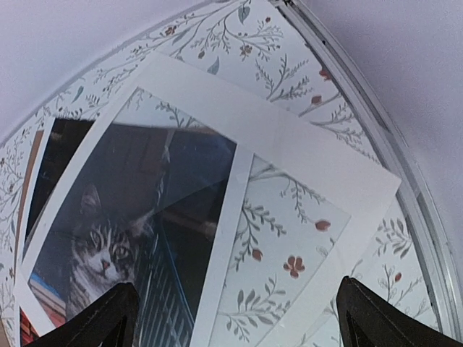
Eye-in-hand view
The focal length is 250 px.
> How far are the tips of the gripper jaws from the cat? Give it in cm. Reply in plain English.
Roughly 17.9cm.
